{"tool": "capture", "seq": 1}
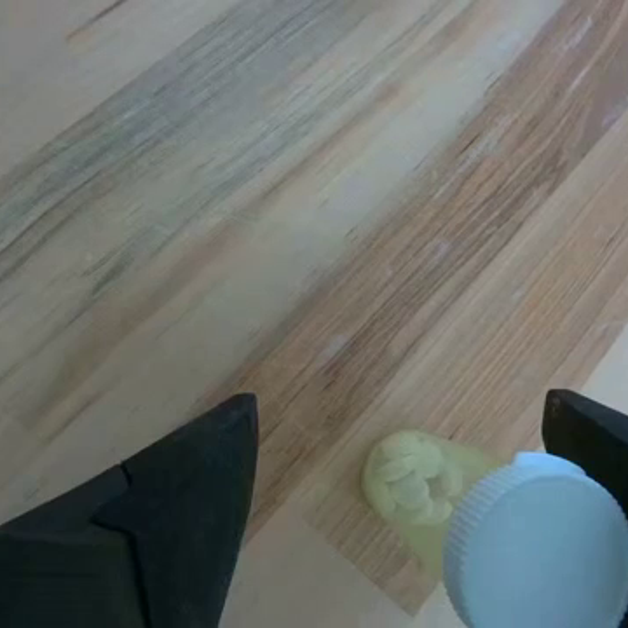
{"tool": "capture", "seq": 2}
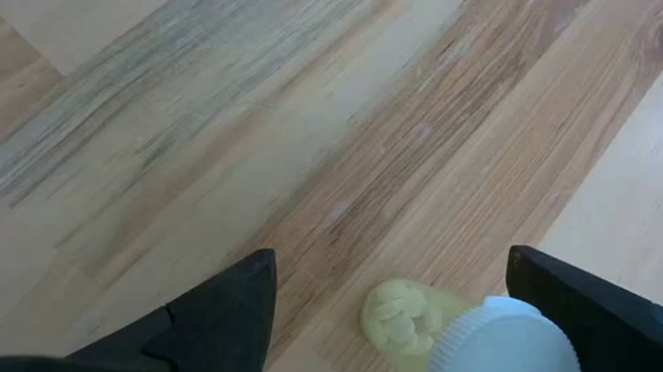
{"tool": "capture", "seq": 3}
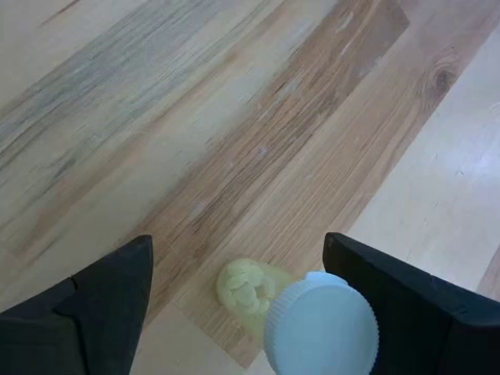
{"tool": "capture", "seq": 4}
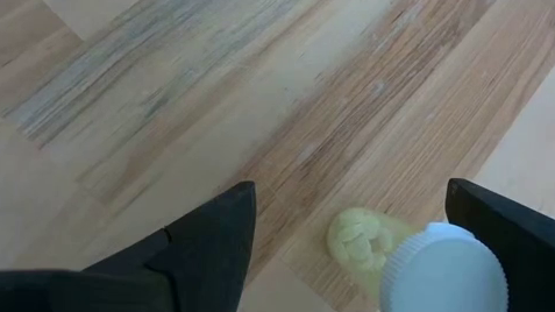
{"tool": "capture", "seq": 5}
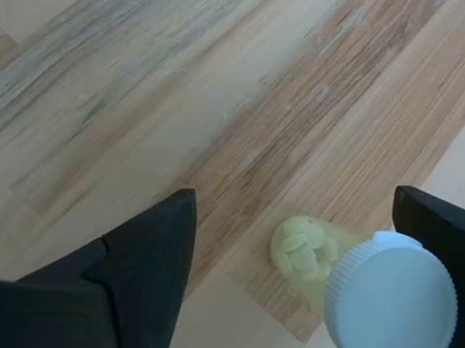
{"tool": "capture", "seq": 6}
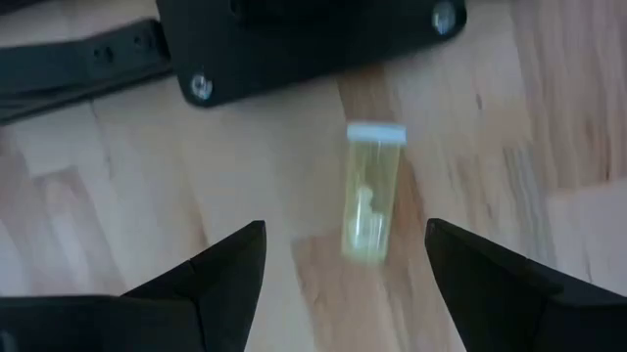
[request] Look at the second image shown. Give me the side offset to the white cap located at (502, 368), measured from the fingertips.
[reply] The side offset from the fingertips to the white cap located at (502, 368) works out to 12 millimeters right.
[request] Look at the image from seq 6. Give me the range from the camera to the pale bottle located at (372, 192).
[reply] The range from the camera to the pale bottle located at (372, 192) is 164 millimeters.
